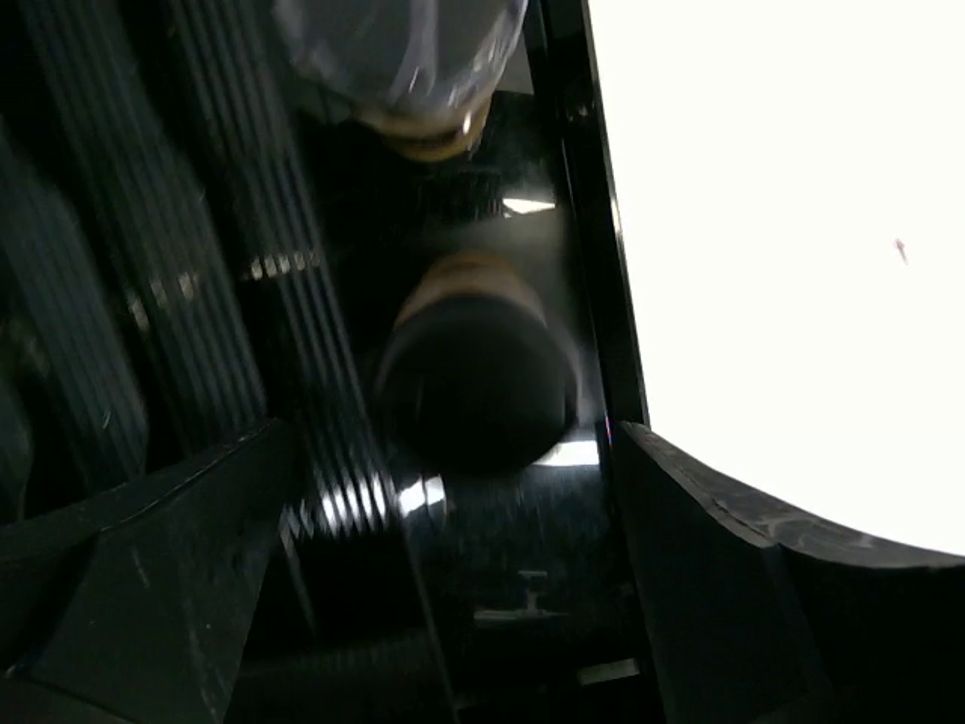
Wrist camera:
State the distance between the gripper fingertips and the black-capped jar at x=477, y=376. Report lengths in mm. 42mm
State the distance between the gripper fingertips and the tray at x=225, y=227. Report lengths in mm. 110mm
